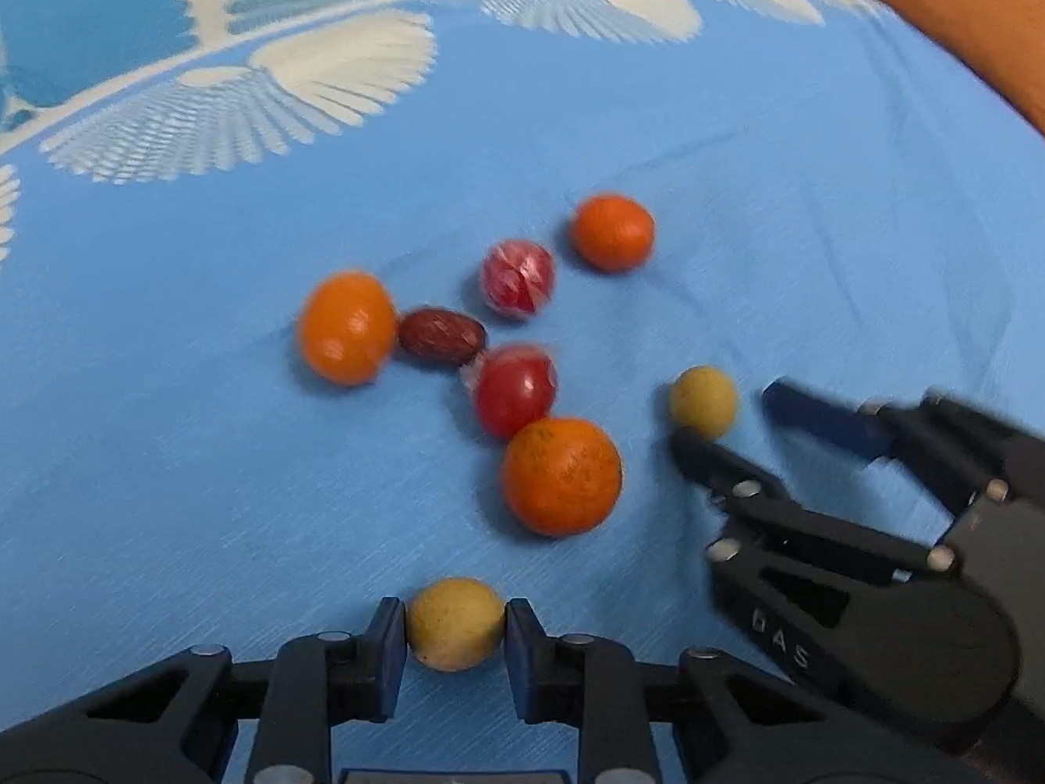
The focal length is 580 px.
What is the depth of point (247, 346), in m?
0.211
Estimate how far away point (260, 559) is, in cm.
17.8
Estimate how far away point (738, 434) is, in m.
0.202
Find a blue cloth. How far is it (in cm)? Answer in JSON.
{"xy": [125, 458], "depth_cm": 19.1}
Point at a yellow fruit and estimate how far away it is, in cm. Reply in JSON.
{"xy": [456, 623], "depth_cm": 13.8}
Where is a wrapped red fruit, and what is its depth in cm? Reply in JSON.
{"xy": [518, 276], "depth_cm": 20.5}
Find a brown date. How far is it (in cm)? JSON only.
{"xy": [442, 337], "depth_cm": 19.8}
